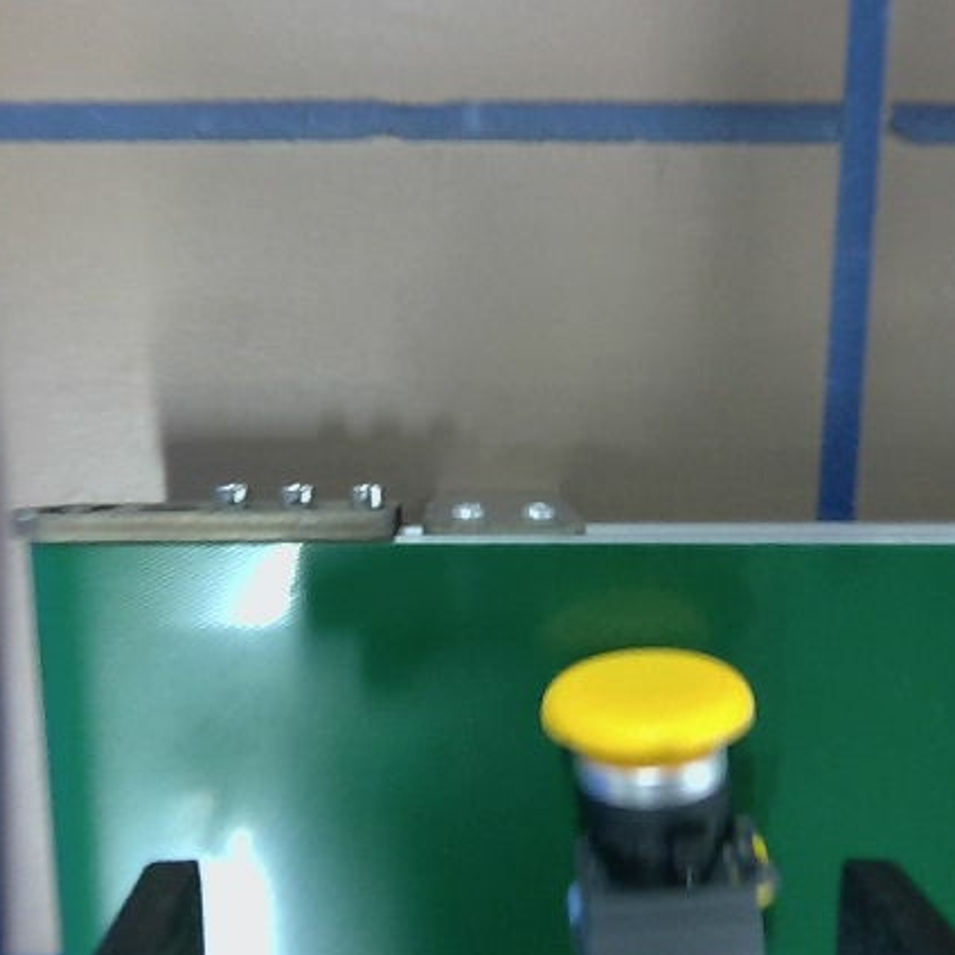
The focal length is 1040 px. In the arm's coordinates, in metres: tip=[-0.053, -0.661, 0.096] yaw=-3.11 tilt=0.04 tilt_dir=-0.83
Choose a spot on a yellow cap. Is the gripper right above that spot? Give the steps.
Yellow cap: at (631, 706)
Going straight down, the gripper lands at: (519, 753)
Offset right in the picture ≈ 0.022 m
Offset up in the picture ≈ 0.013 m
Picture right, in the arm's axes = (cos(yaw), sin(yaw)) = (cos(-3.11), sin(-3.11)) = (-1.000, -0.032)
Picture up, in the arm's axes = (-sin(yaw), cos(yaw)) = (0.032, -1.000)
Move = offset right · picture right + offset up · picture up = 0.022 · (-1.000, -0.032) + 0.013 · (0.032, -1.000) = (-0.022, -0.014) m
Goal = tip + move = (-0.053, -0.661) + (-0.022, -0.014) = (-0.075, -0.675) m
Distance to move = √((-0.022)² + (-0.014)²) = 0.026 m
Lined up (within 0.02 m)? 0.026 ≥ 0.02, so no
